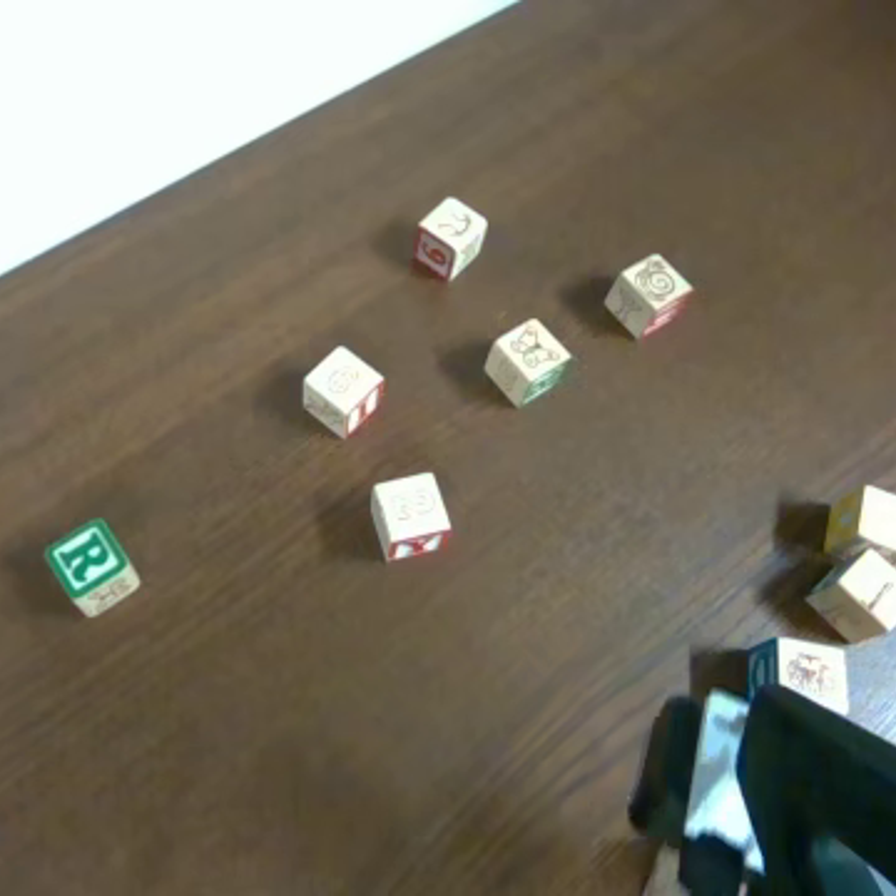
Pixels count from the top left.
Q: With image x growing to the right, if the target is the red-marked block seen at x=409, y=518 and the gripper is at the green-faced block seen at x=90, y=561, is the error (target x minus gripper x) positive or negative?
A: Positive
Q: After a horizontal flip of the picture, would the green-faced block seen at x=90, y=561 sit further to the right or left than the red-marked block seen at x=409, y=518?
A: Right
